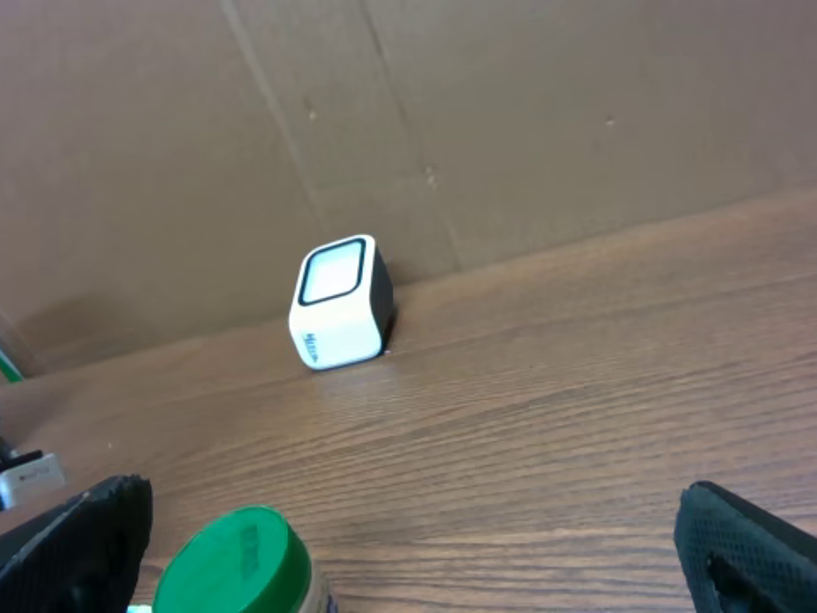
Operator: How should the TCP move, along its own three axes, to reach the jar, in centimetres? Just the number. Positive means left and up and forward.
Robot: [7.6, -13.3, 9.6]
